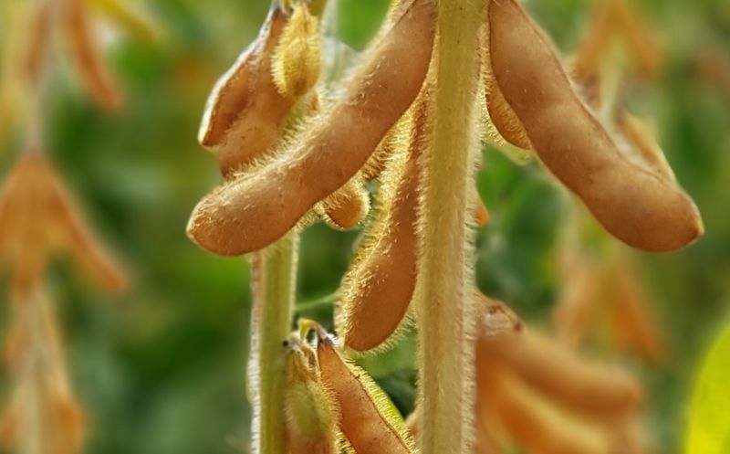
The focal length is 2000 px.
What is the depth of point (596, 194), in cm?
28.0
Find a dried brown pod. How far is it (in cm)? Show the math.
Location: (389, 248)
Edge pixels: (361, 350), (427, 90)
Size in the image = √((427 - 361)² + (350 - 90)²) = 268 px
Real size ≈ 4.0 cm
Depth = focal length · real size / size in the image = 2000 · 4.0 / 268 = 29.9 cm
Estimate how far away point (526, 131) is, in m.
0.287
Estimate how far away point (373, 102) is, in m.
0.287
